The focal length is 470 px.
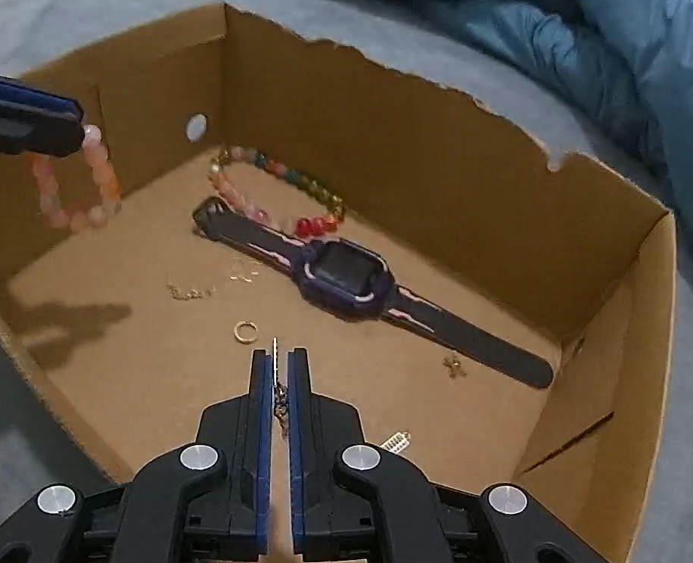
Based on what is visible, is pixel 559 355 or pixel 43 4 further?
pixel 43 4

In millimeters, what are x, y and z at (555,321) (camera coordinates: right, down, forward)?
(127, 25, 261)

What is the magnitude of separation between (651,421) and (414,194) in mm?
187

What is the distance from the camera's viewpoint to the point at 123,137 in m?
0.248

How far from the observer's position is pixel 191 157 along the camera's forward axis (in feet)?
1.019

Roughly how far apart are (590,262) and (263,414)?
204 mm

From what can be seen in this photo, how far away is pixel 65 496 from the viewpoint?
6.2 cm

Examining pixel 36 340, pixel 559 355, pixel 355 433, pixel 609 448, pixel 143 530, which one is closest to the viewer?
pixel 143 530

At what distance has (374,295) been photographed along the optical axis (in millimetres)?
252

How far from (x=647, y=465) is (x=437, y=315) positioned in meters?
0.163

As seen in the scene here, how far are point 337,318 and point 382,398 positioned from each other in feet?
0.166

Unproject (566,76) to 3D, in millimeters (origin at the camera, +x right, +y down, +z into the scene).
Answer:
(270, -237, 473)

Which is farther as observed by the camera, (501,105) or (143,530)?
(501,105)

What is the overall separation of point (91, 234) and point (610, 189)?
0.968 feet

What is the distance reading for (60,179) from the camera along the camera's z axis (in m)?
0.209

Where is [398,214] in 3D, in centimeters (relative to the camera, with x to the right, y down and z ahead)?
(3.2, -4.1, 28.4)

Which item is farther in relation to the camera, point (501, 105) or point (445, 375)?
point (501, 105)

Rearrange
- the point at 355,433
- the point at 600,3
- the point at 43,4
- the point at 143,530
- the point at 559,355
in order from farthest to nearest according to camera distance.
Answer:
the point at 43,4, the point at 600,3, the point at 559,355, the point at 355,433, the point at 143,530

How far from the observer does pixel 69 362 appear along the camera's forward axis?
20.5 centimetres

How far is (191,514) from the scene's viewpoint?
68 mm

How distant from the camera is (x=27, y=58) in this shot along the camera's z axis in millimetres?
370

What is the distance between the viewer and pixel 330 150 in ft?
0.931

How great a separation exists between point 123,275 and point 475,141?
20.7 cm
